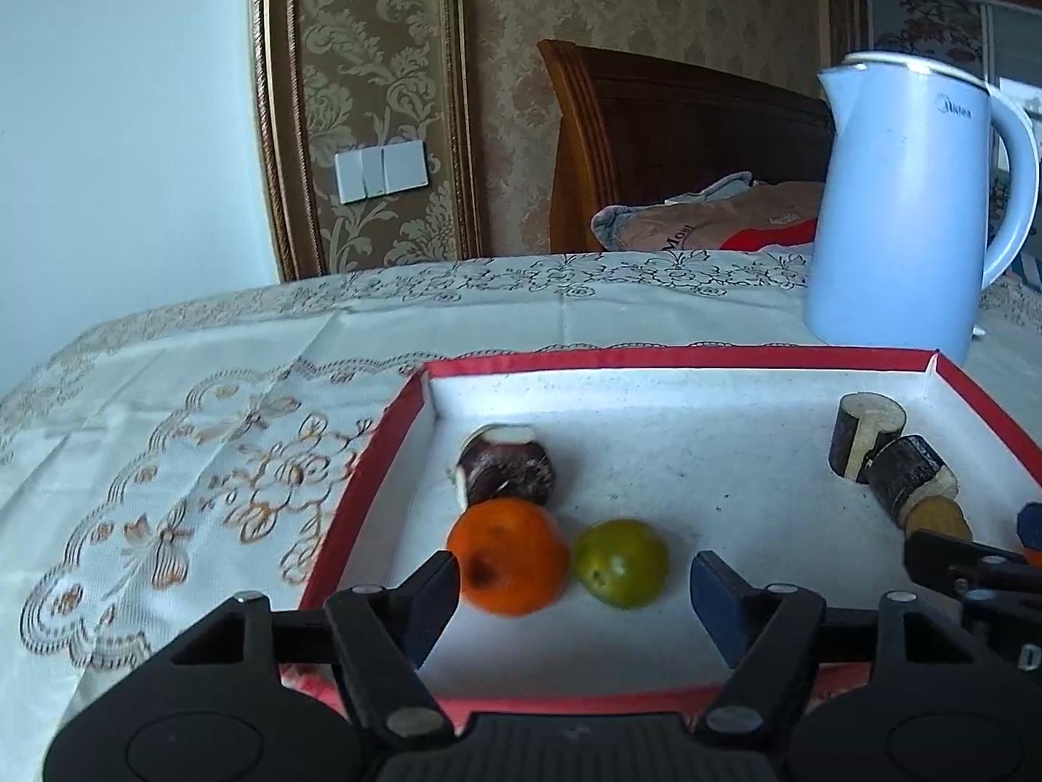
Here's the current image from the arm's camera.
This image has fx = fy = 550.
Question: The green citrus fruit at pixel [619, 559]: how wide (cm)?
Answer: 3.3

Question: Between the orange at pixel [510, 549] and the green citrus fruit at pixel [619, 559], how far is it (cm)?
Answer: 3.6

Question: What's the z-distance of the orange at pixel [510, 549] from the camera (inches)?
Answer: 7.0

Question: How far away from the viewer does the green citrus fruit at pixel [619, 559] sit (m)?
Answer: 0.177

